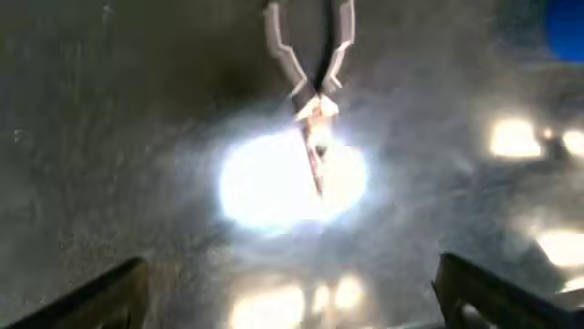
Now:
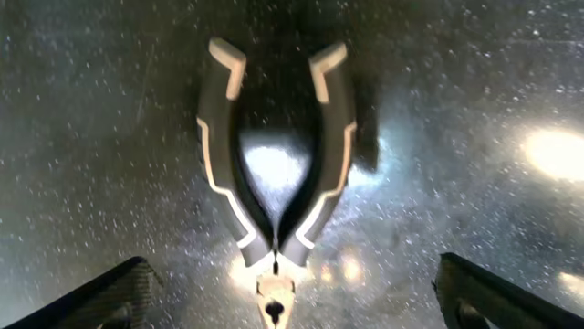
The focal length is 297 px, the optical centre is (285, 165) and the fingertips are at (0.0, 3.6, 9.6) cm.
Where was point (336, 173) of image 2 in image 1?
[348, 24]
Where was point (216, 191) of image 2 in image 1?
[282, 48]
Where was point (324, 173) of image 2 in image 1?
[341, 28]
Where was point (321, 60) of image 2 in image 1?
out of view
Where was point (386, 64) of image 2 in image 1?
out of view
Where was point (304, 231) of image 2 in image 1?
[335, 73]
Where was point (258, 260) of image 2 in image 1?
[307, 101]
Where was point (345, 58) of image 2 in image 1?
out of view
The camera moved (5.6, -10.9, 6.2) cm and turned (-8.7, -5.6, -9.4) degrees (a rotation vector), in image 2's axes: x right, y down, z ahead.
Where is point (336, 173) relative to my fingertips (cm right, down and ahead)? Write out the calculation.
Same point in image 1: (348, 24)
Lens distortion: small
Corrected for the turn = (348, 24) rotated by (8.7, 5.6, 9.4) degrees = (415, -25)
Disparity in y = -25 - 173 = -198 px
Pixels from centre = -25 - 165 = -190 px
Depth = (focal length * move down - pixels from centre * move ahead) / disparity = (297 * (-10.9) - (-190) * 6.2) / (-198) = (-3237.3 - (-1178)) / (-198) = -2059.3 / (-198) = 10.4 cm
Right of the camera = (x - centre x) * depth / focal length = (336 - 285) * 10.4 / 297 = 1.8 cm
Down from the camera = (y - centre y) * depth / focal length = (173 - 165) * 10.4 / 297 = 0.3 cm
From the fingertips = (right, down, depth) - fingertips = (1.8, 0.3, 10.4) - (0.0, 3.6, 9.6) = (1.8, -3.3, 0.8) cm
Between the fingers? no
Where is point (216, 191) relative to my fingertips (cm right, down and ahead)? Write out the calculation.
Same point in image 1: (282, 48)
Lens distortion: small
Corrected for the turn = (282, 48) rotated by (8.7, 5.6, 9.4) degrees = (337, -5)
Disparity in y = -5 - 191 = -196 px
Pixels from centre = -5 - 165 = -170 px
Depth = (focal length * move down - pixels from centre * move ahead) / disparity = (297 * (-10.9) - (-170) * 6.2) / (-196) = (-3237.3 - (-1054)) / (-196) = -2183.3 / (-196) = 11.1 cm
Right of the camera = (x - centre x) * depth / focal length = (216 - 285) * 11.1 / 297 = -2.6 cm
Down from the camera = (y - centre y) * depth / focal length = (191 - 165) * 11.1 / 297 = 1.0 cm
From the fingertips = (right, down, depth) - fingertips = (-2.6, 1.0, 11.1) - (0.0, 3.6, 9.6) = (-2.6, -2.6, 1.5) cm
Between the fingers? no
